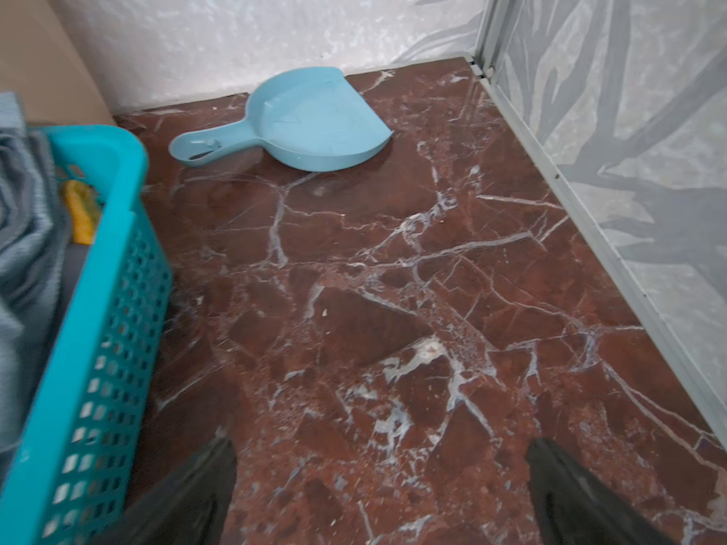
Query: camera to the spot at pixel (628, 487) distance pls
[m]
Result: 0.193 m
Query: Please compute the straight-line distance between the blue dustpan at pixel (306, 128) and the basket at pixel (90, 330). [m]
Result: 0.265 m
Query: Let me know the depth of the blue dustpan at pixel (306, 128). [m]
Result: 0.339 m
Query: Nearer to camera: the basket at pixel (90, 330), or the spot at pixel (115, 195)?
Result: The basket at pixel (90, 330)
Query: Is the spot at pixel (239, 293) more remote from the camera than the spot at pixel (612, 508)? Yes or no?
Result: Yes
Query: The spot at pixel (724, 464) — depth? [m]
Result: 0.197 m
